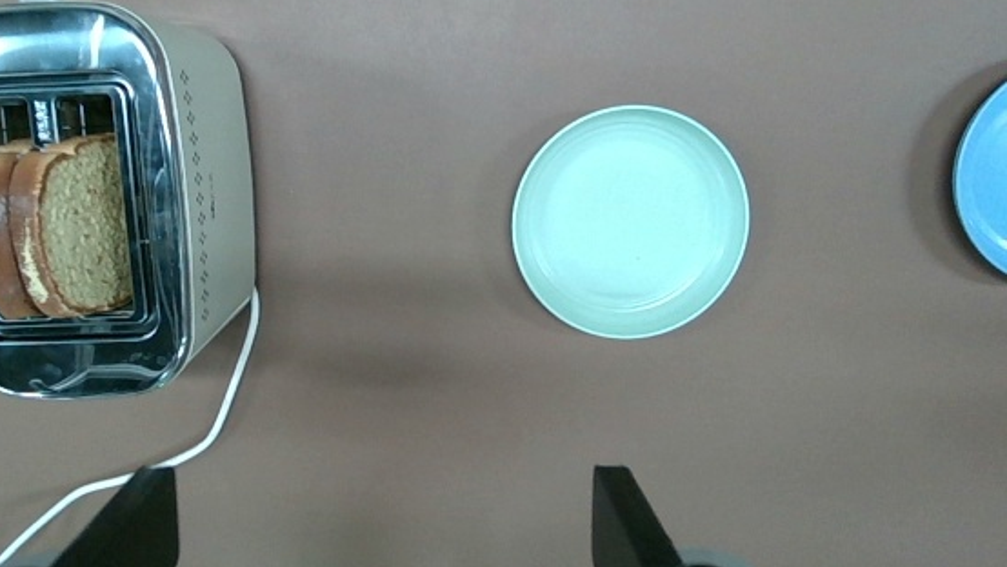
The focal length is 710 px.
Pick the bigger one in real life: the mint-green plate at (633, 198) or the slice.
The mint-green plate
Which horizontal direction in the frame leads the chrome two-slot toaster to the mint-green plate at (633, 198)?
Right
What displacement of the chrome two-slot toaster at (39, 71), in camera-frame left/right, up/down and forward/back, would make it coincide with the slice at (68, 211)? In cm, please. Round it.
Right 2 centimeters, down 8 centimeters and back 1 centimeter
Hey, can you tell me whether the chrome two-slot toaster is closer to the camera or farther from it than the mint-green plate at (633, 198)?
Closer
in the photo, does the chrome two-slot toaster have to go down or up to get to the mint-green plate at (633, 198)?
Down
